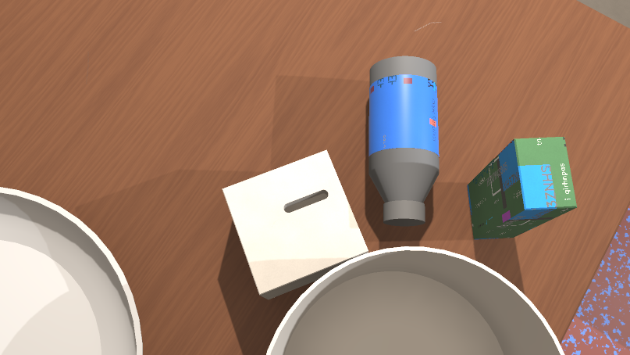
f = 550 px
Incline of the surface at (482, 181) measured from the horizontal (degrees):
90°
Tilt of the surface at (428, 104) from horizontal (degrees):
37°
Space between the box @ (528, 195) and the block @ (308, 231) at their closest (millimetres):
87 millimeters
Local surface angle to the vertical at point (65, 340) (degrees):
90°
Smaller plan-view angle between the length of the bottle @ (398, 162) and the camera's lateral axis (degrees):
88°
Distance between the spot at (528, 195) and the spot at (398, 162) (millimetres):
97 millimeters
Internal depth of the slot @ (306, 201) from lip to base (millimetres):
11 millimeters
